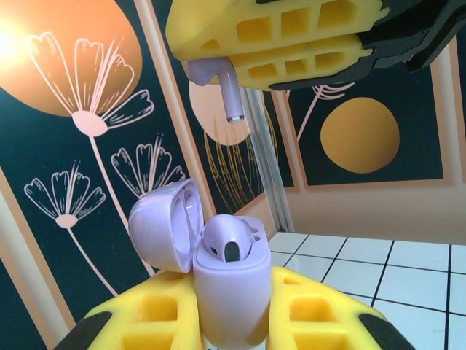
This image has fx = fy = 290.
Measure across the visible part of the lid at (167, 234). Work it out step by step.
Actual span ≈ 2.3 cm
Edge pixels: (160, 187), (174, 271)
Span in the image = √((174 − 160)² + (271 − 187)²) = 85 px
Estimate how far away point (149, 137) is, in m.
0.56
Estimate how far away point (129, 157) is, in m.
0.53
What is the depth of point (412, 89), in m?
0.58
